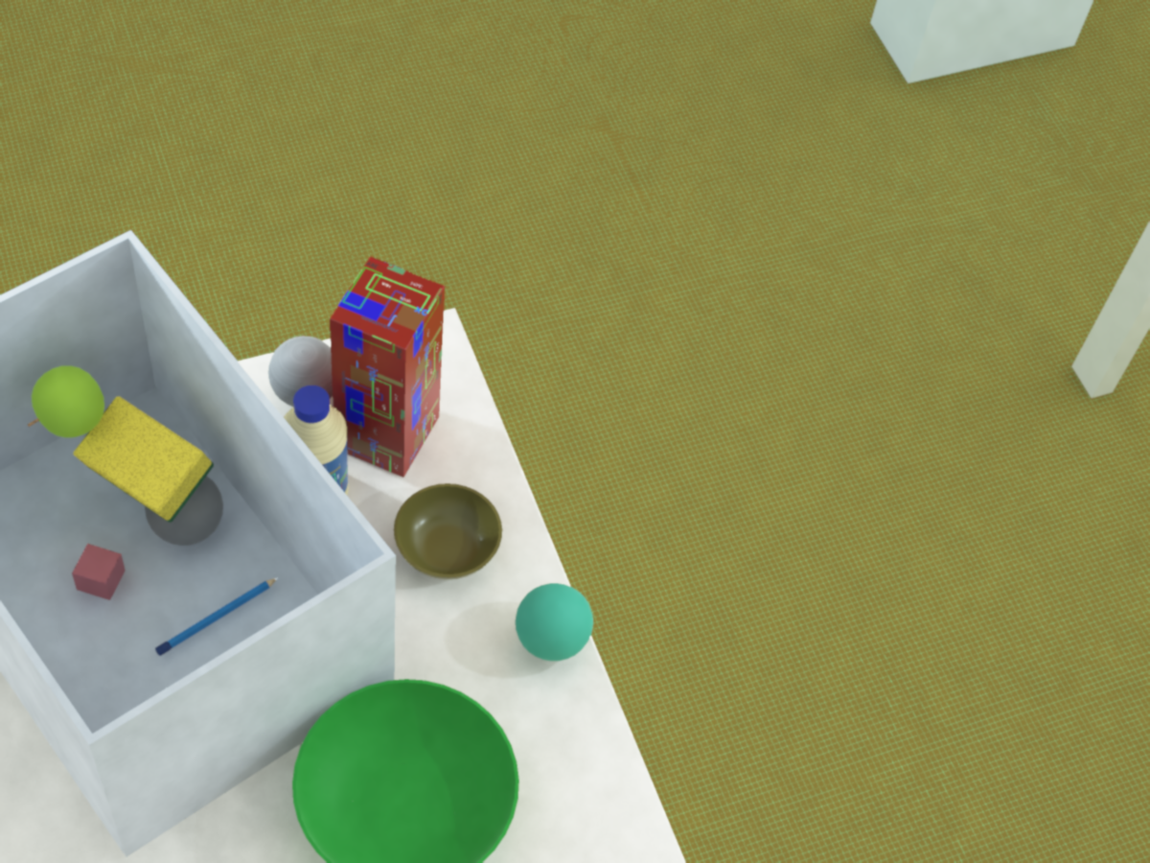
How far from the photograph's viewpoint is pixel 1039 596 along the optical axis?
2.730 metres

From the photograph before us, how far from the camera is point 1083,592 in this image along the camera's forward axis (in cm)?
274.1

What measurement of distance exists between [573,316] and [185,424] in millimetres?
1307

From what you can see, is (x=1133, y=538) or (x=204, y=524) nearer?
(x=204, y=524)

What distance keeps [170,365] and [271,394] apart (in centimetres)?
12.1

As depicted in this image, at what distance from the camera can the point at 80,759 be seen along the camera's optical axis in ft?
4.553

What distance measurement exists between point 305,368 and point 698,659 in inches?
43.75

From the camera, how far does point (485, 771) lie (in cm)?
152.1

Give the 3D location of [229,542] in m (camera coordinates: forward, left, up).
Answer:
(1.632, 0.305, -0.098)

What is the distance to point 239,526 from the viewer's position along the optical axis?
5.386ft

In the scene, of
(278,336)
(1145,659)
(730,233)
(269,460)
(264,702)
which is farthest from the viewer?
(730,233)

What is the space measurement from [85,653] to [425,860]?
13.43 inches

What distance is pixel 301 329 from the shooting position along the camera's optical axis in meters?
2.881

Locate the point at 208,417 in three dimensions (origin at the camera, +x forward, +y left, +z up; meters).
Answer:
(1.615, 0.320, 0.012)

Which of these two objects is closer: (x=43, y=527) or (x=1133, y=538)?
(x=43, y=527)

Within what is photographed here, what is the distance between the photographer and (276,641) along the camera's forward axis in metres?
1.366

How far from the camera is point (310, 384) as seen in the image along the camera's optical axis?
5.484 ft
